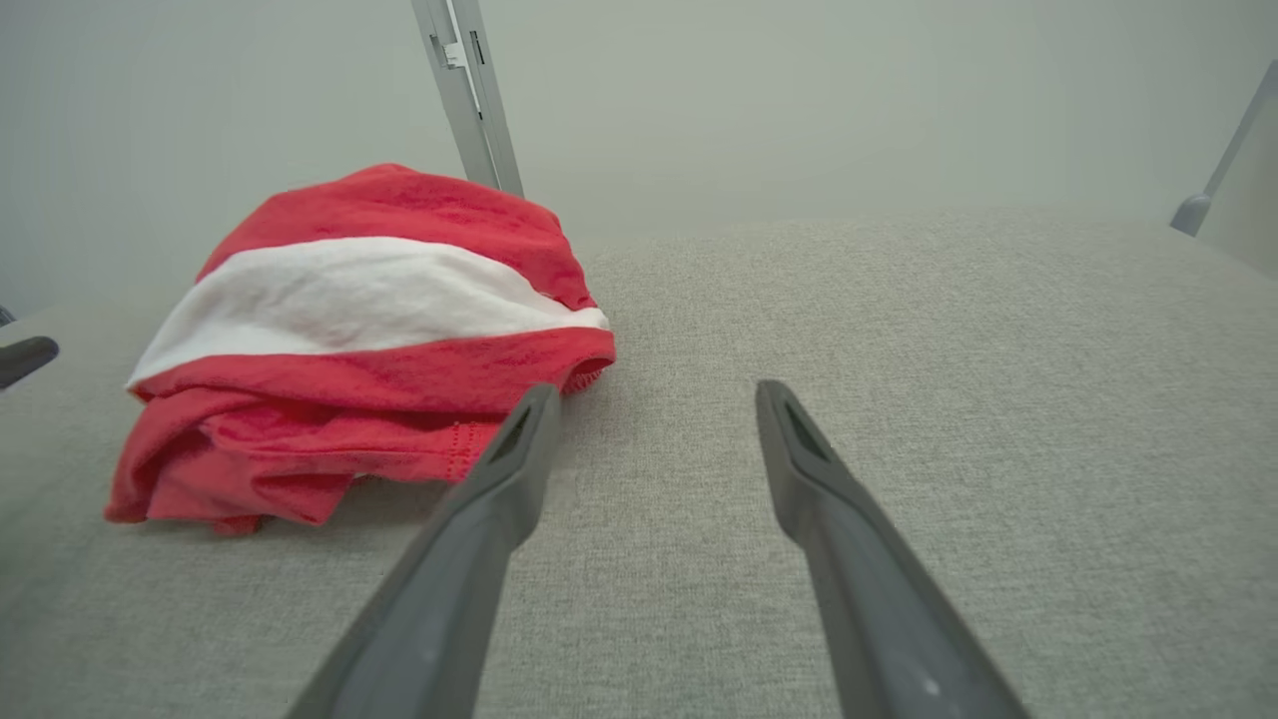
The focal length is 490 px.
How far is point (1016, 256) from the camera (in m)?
0.306
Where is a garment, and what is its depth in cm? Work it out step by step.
Location: (359, 341)
Opposite edges: (145, 407), (582, 270)
Apparent span = sqrt((582 - 145)^2 + (407 - 270)^2) = 458 px
True span ≈ 16.6 cm
Distance from the camera = focal length * true span / apparent span = 490 * 16.6 / 458 = 17.8 cm
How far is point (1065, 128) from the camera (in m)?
0.602
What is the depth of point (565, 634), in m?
0.152
